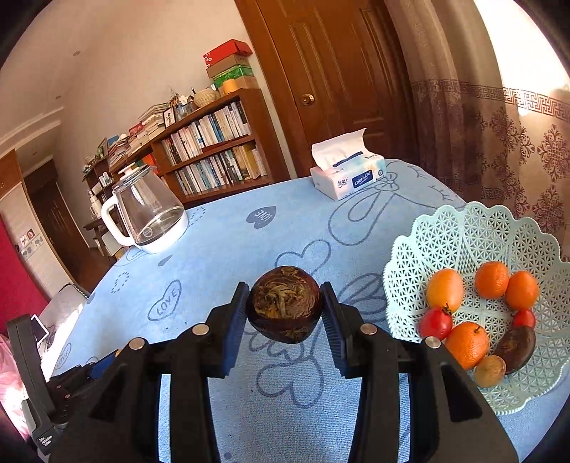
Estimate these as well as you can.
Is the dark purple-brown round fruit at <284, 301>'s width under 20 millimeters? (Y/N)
N
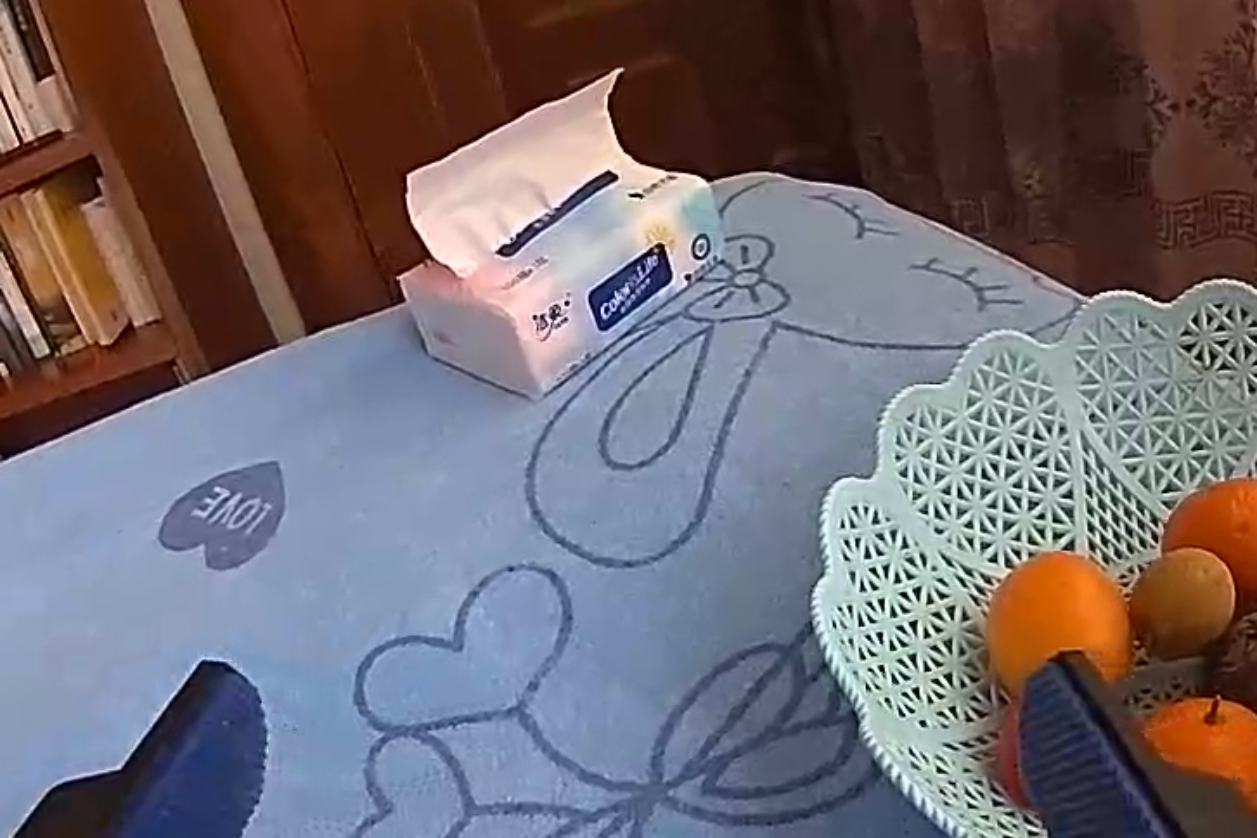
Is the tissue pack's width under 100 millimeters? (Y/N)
N
